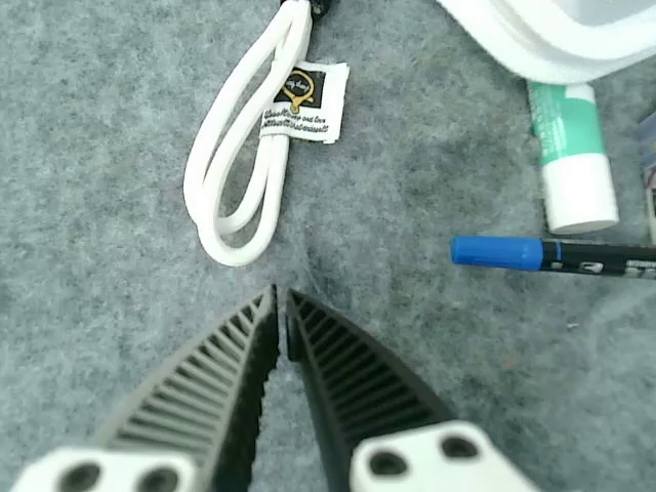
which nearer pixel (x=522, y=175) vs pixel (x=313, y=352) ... pixel (x=313, y=352)
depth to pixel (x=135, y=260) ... 6.1 in
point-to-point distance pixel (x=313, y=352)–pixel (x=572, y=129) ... 4.5 in
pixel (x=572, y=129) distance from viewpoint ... 6.0 in
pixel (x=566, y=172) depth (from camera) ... 5.9 in
